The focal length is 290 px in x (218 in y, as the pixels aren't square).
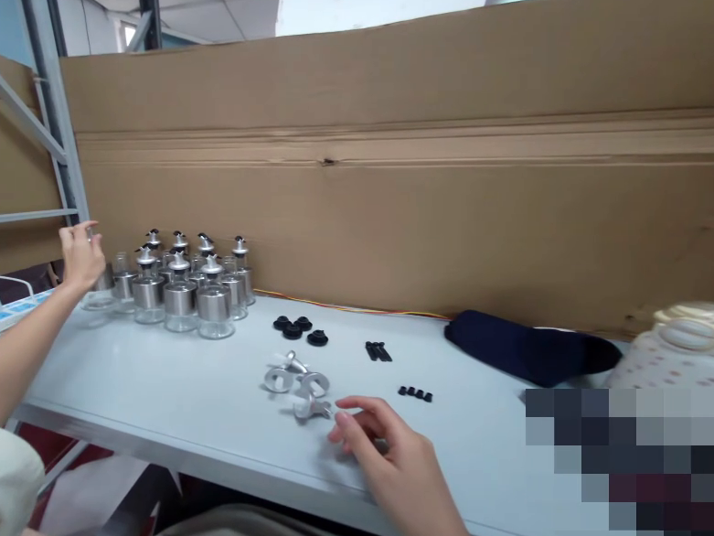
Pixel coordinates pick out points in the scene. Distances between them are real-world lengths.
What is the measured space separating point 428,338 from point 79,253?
0.568 metres

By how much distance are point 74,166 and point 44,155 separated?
56 mm

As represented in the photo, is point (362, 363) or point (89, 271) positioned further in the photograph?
point (362, 363)

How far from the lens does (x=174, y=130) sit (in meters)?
0.440

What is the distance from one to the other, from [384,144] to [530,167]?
0.212 m

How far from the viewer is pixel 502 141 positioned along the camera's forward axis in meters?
0.526

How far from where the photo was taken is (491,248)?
0.587 meters

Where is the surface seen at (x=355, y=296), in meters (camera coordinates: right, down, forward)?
(-0.009, 0.073, 0.615)

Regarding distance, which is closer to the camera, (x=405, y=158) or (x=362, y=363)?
(x=362, y=363)

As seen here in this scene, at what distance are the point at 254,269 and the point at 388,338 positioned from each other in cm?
29.2

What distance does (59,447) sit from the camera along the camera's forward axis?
668 millimetres

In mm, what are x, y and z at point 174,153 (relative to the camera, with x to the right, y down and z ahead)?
(-331, -290, 454)

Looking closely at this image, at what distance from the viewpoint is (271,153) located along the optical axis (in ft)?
1.594

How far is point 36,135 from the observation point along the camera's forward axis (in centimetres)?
35.1

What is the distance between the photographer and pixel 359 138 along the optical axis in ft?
1.627

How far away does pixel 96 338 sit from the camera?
1.181ft

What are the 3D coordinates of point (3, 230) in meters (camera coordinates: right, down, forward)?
(-0.643, -0.090, 0.343)

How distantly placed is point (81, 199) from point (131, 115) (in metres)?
0.262

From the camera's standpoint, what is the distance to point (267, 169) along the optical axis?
49.5 cm

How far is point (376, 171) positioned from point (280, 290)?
0.345 m
